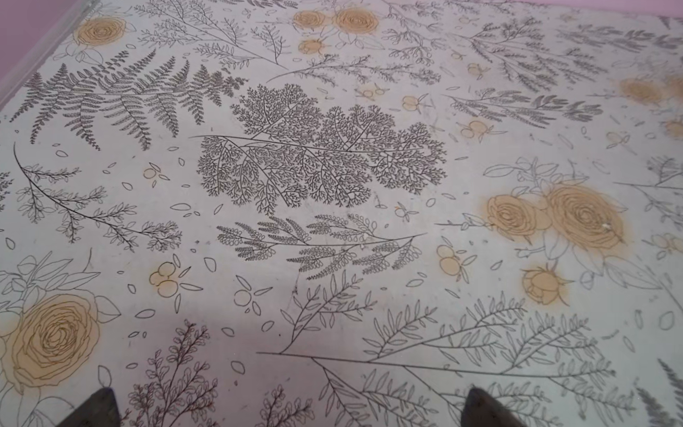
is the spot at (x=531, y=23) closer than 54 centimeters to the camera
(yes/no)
yes

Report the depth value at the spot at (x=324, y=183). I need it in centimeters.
19.4

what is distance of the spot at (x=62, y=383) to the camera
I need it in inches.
5.0

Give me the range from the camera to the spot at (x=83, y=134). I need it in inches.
7.6

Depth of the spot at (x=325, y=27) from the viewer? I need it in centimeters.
27.4

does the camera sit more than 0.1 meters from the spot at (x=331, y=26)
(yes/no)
yes

